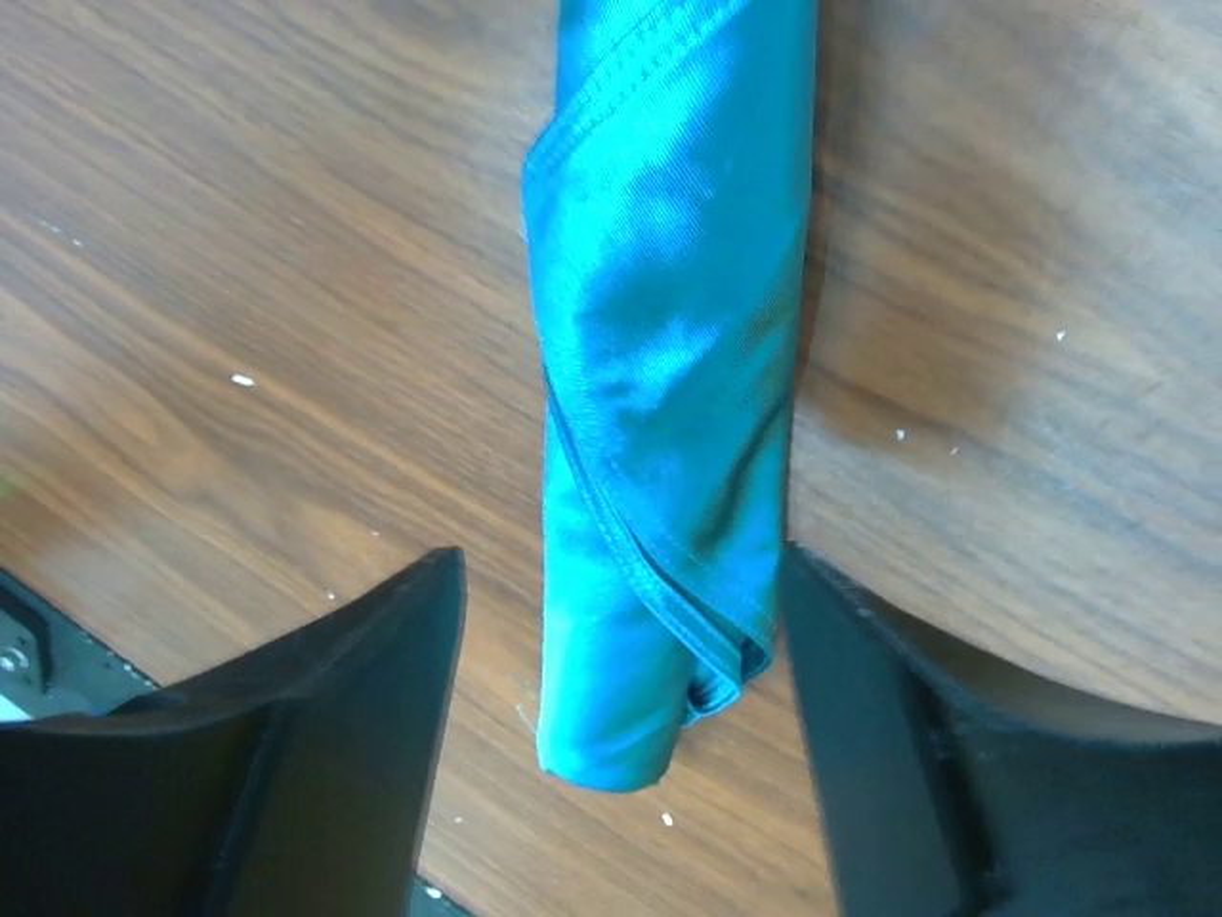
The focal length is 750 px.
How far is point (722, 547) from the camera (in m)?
0.181
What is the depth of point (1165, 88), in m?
0.124
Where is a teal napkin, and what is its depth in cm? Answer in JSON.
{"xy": [669, 172], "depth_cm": 13.0}
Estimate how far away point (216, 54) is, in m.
0.194
